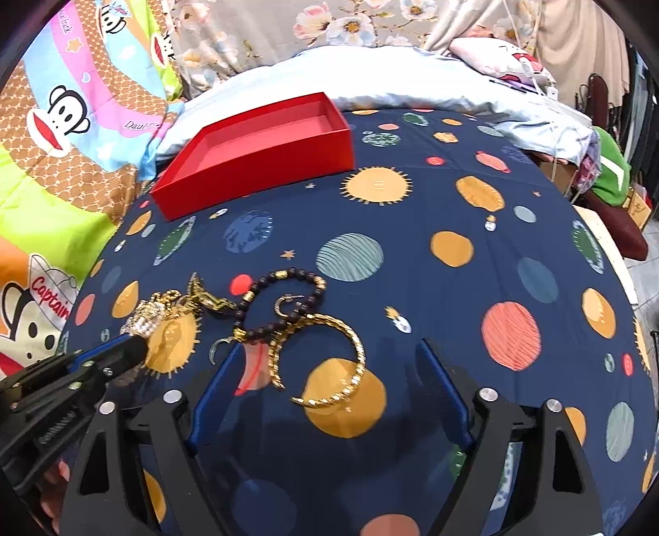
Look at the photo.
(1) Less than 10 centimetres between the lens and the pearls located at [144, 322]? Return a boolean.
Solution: false
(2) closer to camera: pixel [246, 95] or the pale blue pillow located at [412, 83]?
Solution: the pale blue pillow located at [412, 83]
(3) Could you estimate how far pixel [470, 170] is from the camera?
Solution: around 24.3 centimetres
